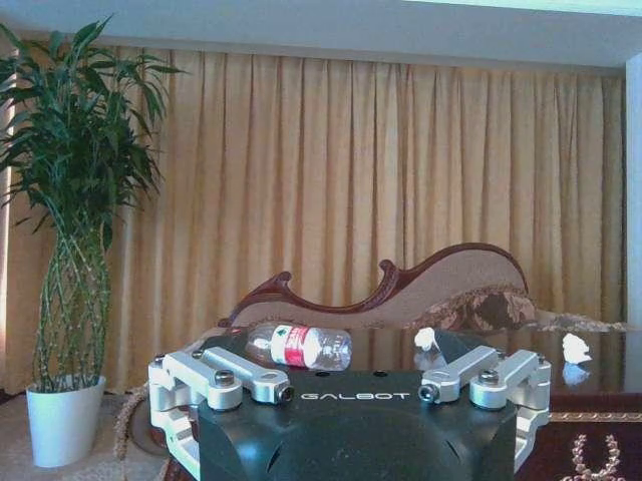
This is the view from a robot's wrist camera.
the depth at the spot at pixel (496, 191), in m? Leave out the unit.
2.80
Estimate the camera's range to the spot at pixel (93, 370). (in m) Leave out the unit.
1.99
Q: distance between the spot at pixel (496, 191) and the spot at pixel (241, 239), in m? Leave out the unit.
1.82
